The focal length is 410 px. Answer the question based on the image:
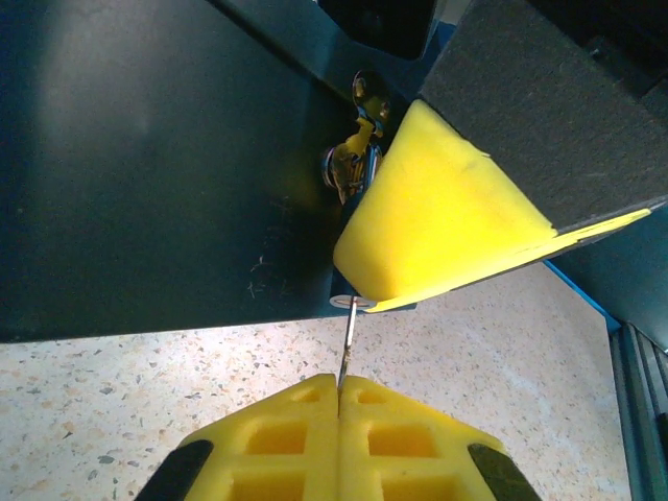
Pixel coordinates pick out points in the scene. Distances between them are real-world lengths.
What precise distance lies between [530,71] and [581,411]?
37.3 centimetres

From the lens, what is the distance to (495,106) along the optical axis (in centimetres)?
7.5

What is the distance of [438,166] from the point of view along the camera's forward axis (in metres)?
0.076

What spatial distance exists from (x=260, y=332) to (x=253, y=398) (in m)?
0.040

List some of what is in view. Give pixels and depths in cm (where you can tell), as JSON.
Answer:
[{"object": "dark tin", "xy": [157, 157], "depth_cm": 6.3}, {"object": "silvery shackle", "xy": [355, 167], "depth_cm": 9.7}, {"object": "key", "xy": [348, 342]}, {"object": "padlock", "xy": [352, 302], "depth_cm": 9.3}]

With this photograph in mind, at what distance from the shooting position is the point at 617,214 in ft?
0.234

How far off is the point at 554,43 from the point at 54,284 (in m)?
0.089

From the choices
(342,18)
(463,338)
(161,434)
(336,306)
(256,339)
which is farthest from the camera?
(463,338)

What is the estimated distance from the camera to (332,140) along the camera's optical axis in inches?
3.80

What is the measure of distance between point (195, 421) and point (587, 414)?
0.340 metres

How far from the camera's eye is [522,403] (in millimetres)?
310

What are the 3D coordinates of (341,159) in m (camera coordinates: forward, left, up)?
(0.097, -0.002, 0.022)

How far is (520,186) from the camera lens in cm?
7.3

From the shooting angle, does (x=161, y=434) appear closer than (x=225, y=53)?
No

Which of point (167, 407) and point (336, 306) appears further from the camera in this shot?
point (167, 407)

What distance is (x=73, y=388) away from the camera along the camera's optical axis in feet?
0.507

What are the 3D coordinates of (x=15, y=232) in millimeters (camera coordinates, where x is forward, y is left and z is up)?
(50, 39, 2)

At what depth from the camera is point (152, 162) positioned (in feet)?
0.204
